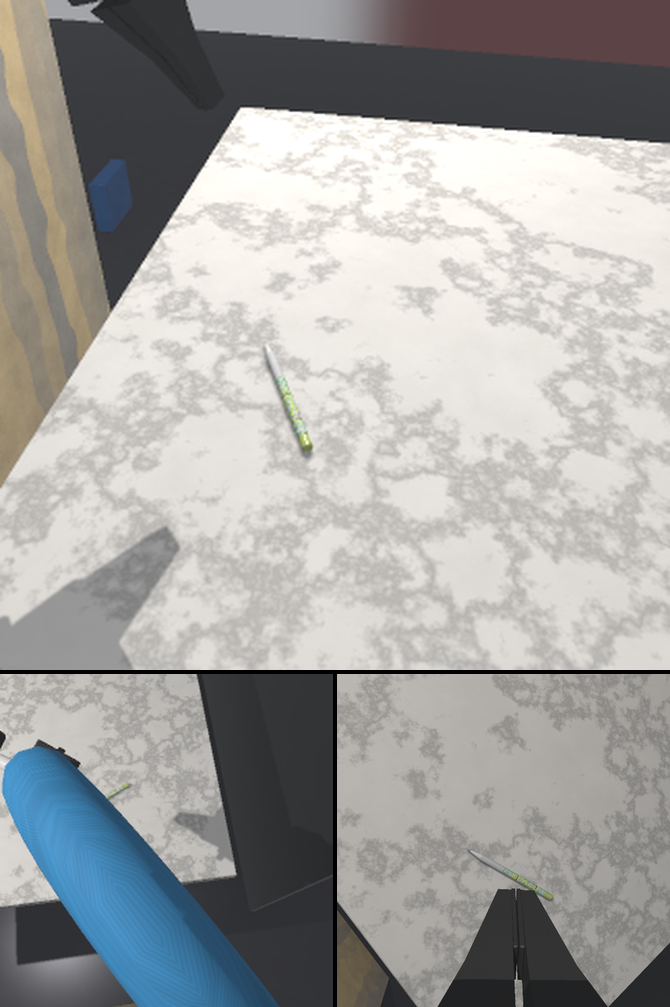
depth from camera for the pen at <512, 875>
[inches] A rough figure will do. Number only.
14
What's the z-distance of pixel <651, 849> from the camera (inches)? A rough figure will do. Number only.
18
Which of pixel <553, 863> or pixel <409, 855> is the shorter distance from the camera?
pixel <409, 855>
Calculate the distance from the pen at <512, 875> to pixel <553, 863>. [inches] A rough figure will do. Number only.
3
Could you check if pixel <491, 890> is closer to the camera than 20 in?
Yes
Could you estimate how far pixel <441, 890> is from the camera (inches)? A rough figure will do. Number only.
14
depth of pixel <352, 912>
[inches] A rough figure will do. Number only.
12
Pixel <431, 741> from pixel <651, 849>, distance (inches)? A rough figure will do. Number only.
15
